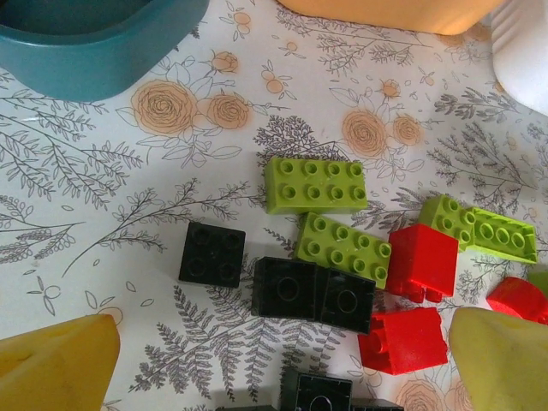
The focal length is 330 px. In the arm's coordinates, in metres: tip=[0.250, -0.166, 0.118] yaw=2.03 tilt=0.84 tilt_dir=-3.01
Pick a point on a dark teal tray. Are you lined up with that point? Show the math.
Dark teal tray: pixel (79, 50)
Where the gripper would land if lowered straight down: (220, 325)
Offset right in the image ≈ -0.077 m
Offset up in the image ≈ 0.111 m
Image right, in the arm's axes = (cos(yaw), sin(yaw)) = (cos(2.03), sin(2.03)) = (-0.443, 0.896)
Image up, in the arm's axes = (-sin(yaw), cos(yaw)) = (-0.896, -0.443)
Move = offset right * image right + offset up * image up = -0.077 * (-0.443, 0.896) + 0.111 * (-0.896, -0.443) = (-0.065, -0.118) m
New position = tip + move = (0.250, -0.166) + (-0.065, -0.118) = (0.185, -0.284) m
Length of the move = sqrt((-0.065)^2 + (-0.118)^2) = 0.135 m
Lined up (within 0.02 m)? 0.135 >= 0.02, so no
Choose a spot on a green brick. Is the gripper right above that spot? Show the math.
Green brick: pixel (328, 243)
Where the gripper would land if lowered straight down: (220, 325)
Offset right in the image ≈ 0.065 m
Offset up in the image ≈ 0.047 m
Image right, in the arm's axes = (cos(yaw), sin(yaw)) = (cos(2.03), sin(2.03)) = (-0.443, 0.896)
Image up, in the arm's axes = (-sin(yaw), cos(yaw)) = (-0.896, -0.443)
Move = offset right * image right + offset up * image up = 0.065 * (-0.443, 0.896) + 0.047 * (-0.896, -0.443) = (-0.071, 0.037) m
New position = tip + move = (0.250, -0.166) + (-0.071, 0.037) = (0.179, -0.129) m
Length of the move = sqrt((-0.071)^2 + 0.037^2) = 0.080 m
Lined up (within 0.02 m)? 0.080 >= 0.02, so no
